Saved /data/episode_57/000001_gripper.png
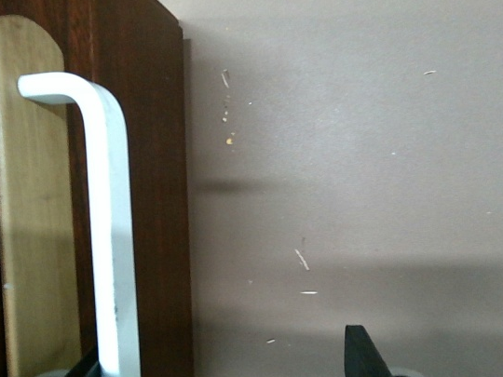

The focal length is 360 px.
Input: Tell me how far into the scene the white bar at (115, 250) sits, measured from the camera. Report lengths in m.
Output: 0.120
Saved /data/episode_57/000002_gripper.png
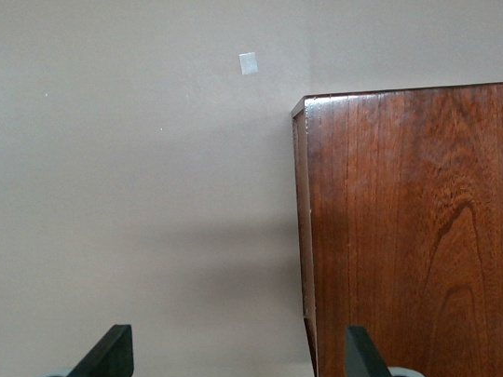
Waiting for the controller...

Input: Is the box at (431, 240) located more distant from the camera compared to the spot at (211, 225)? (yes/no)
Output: no
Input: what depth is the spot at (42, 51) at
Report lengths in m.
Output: 0.557
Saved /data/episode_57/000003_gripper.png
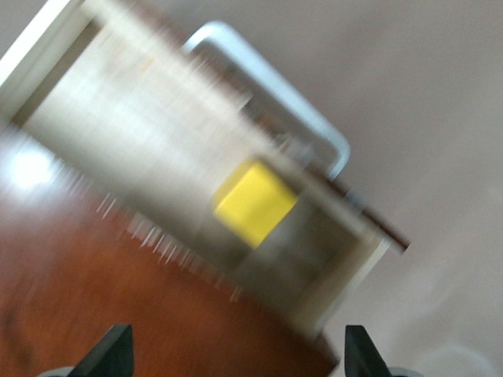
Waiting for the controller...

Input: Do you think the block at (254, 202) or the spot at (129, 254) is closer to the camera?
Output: spot at (129, 254)
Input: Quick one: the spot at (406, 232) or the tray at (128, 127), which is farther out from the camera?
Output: spot at (406, 232)
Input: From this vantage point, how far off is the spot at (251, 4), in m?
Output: 0.426
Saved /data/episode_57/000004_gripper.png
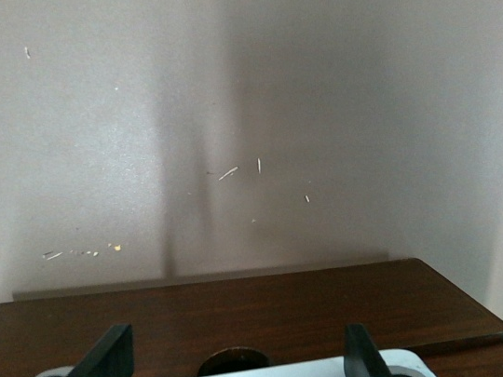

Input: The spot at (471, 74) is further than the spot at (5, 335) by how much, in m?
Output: 0.052
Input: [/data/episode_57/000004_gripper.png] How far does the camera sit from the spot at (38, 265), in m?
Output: 0.269
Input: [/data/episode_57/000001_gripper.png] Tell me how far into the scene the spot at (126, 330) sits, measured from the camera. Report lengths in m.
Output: 0.124
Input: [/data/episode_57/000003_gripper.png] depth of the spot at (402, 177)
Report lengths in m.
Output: 0.499
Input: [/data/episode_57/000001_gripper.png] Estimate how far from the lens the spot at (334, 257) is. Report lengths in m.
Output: 0.248
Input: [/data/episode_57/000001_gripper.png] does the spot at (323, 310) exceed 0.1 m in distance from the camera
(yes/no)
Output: yes
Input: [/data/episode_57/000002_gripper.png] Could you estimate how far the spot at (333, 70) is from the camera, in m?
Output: 0.544
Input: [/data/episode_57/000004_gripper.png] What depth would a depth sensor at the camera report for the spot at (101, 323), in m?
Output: 0.235
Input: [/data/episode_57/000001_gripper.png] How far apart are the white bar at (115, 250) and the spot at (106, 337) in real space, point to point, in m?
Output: 0.029
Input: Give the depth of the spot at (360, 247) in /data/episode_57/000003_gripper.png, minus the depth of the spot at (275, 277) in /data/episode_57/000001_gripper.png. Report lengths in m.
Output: 0.087
